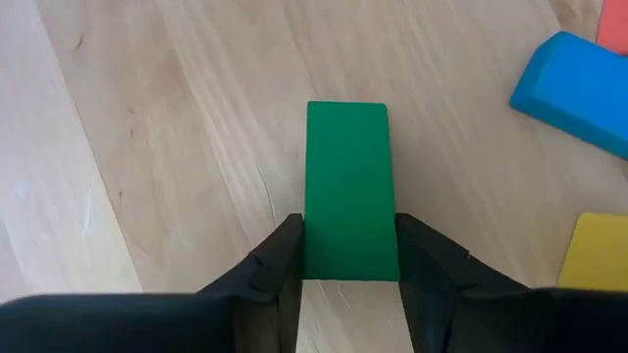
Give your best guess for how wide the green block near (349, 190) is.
about 28 mm
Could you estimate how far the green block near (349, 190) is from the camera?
about 101 mm
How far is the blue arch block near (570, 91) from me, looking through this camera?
about 100 mm
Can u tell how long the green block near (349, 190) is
about 59 mm
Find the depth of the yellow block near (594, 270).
about 103 mm
